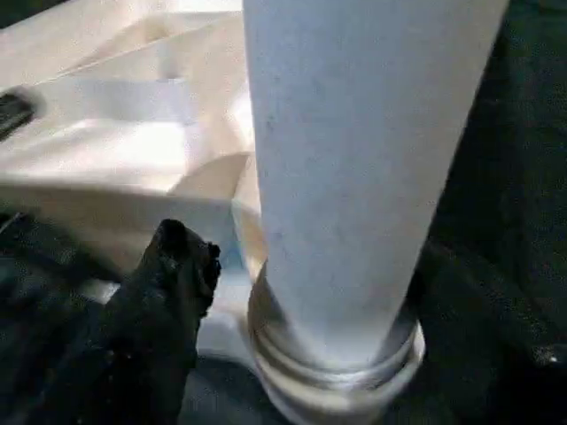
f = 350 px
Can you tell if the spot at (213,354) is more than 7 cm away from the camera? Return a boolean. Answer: True
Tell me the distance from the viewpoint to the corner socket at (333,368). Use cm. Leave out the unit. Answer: 9.8
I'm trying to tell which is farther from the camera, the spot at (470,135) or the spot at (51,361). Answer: spot at (470,135)
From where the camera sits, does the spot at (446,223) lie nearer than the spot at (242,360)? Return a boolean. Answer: False
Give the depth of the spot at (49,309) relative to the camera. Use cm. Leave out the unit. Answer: 18.5
